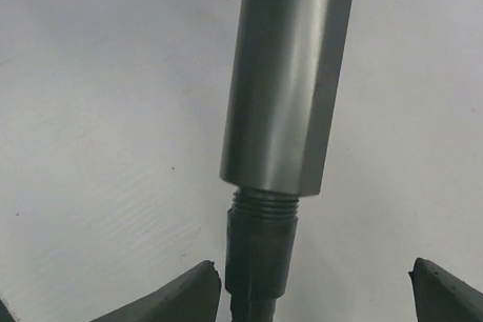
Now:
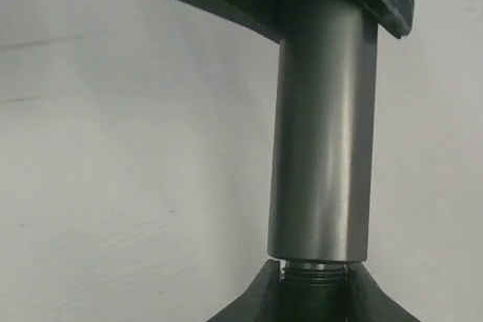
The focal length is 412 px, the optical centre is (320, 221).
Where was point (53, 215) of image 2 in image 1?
[45, 198]
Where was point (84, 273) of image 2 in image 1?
[97, 252]
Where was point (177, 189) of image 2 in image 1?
[171, 145]
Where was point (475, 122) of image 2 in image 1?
[471, 10]
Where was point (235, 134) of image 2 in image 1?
[218, 71]
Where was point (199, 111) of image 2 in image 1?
[172, 52]
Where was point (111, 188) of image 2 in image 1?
[99, 157]
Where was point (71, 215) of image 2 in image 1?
[65, 194]
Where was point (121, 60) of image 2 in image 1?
[69, 9]
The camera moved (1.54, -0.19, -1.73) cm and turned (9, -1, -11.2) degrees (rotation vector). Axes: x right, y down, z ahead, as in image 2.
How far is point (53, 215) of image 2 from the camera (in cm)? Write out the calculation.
Match in image 1: (45, 198)
Lens distortion: small
With the camera's turn undone = (45, 198) rotated by (-9, 1, 11.2) degrees = (60, 211)
Disparity in x = 60 - 53 = 7 px, too small to triangulate
Depth by eye ≈ 23.5 cm
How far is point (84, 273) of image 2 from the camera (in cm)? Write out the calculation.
Match in image 1: (97, 252)
Lens distortion: small
With the camera's turn undone = (97, 252) rotated by (-9, 1, 11.2) degrees = (95, 273)
Disparity in x = 95 - 84 = 11 px
Pixels from centre = 95 - 320 = -225 px
Depth = (focal length × move right - pixels from centre × move ahead) / disparity = (412 × 1.54 - (-225) × (-1.73)) / 11 = (634.48 - 389.25) / 11 = 245.23 / 11 = 22.3 cm
